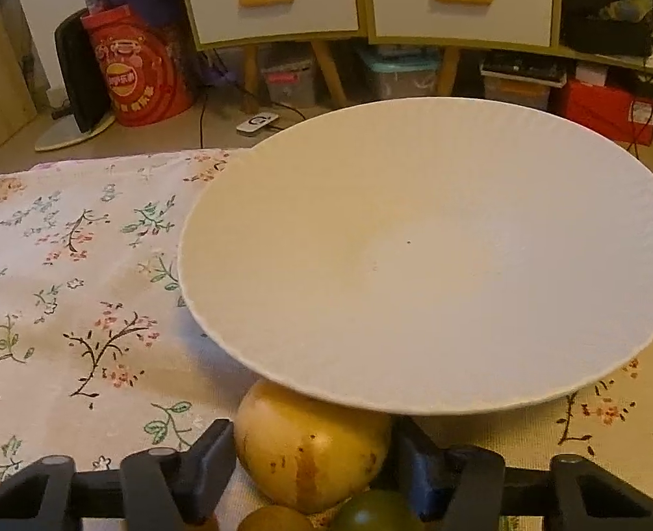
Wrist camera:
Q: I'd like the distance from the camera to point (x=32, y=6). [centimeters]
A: 123.6
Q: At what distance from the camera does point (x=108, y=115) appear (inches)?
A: 49.6
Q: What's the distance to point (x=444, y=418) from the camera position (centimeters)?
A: 16.0
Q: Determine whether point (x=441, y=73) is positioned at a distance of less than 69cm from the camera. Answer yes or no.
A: no
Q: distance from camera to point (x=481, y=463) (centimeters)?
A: 8.8
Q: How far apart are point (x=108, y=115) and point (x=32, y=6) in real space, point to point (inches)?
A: 22.6
